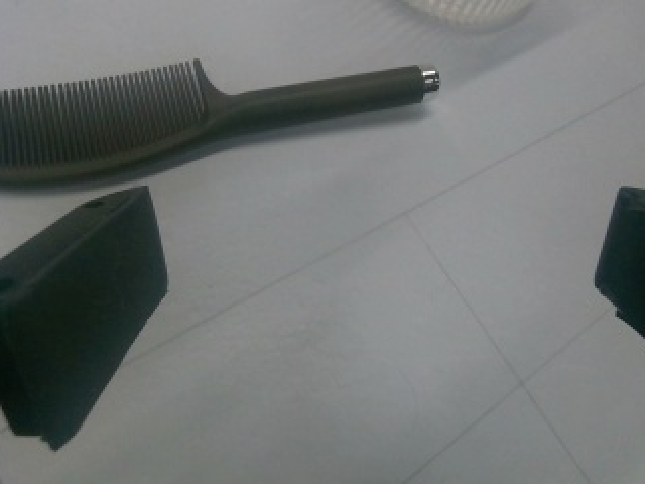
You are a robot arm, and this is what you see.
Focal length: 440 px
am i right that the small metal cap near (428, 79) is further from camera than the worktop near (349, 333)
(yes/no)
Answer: yes
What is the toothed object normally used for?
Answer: It is normally used for tidying or styling hair.
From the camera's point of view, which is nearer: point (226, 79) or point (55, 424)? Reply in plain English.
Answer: It's point (55, 424).
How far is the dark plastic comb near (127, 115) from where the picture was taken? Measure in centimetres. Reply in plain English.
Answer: That's 19.9 centimetres.
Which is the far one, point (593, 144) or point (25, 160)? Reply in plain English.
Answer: Probably point (593, 144).
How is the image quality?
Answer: Dim, slightly soft and grainy
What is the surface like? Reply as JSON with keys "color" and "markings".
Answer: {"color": "light grey-white", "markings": "thin straight lines"}
